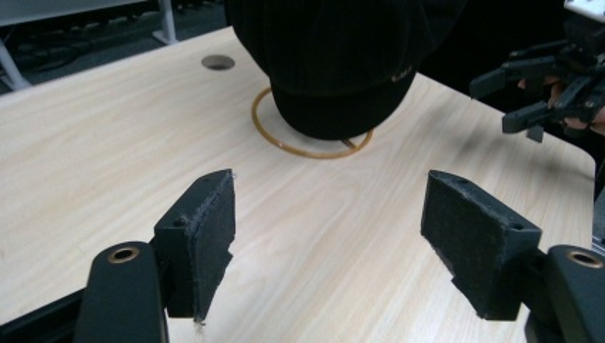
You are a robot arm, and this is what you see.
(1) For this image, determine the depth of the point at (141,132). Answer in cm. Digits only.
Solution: 34.4
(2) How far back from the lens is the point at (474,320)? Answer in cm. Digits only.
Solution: 25.6
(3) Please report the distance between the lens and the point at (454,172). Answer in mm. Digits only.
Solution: 381
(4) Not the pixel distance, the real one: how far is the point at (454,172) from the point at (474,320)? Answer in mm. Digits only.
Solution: 182
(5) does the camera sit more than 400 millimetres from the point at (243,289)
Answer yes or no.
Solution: No
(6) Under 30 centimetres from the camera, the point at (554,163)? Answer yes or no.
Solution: No
